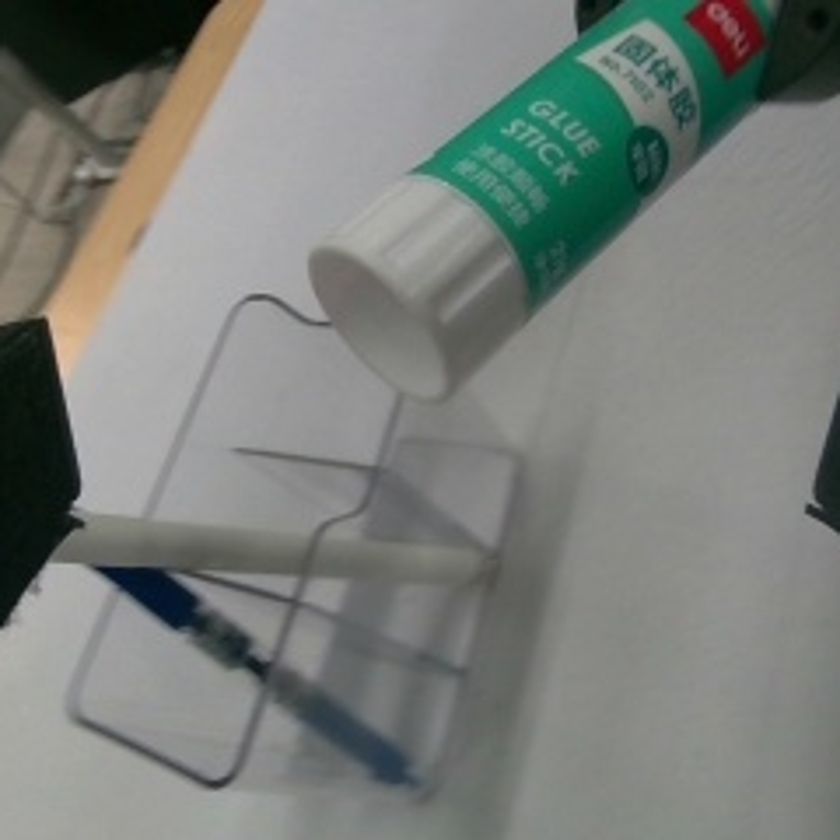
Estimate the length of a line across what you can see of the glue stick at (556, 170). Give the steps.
Actual size ≈ 2.3 cm
Edge pixels: (498, 105), (615, 236)
Apparent size = √((615 − 498)² + (236 − 105)²) = 176 px
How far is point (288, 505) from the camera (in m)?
0.258
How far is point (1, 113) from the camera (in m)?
1.858
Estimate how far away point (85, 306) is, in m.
0.513
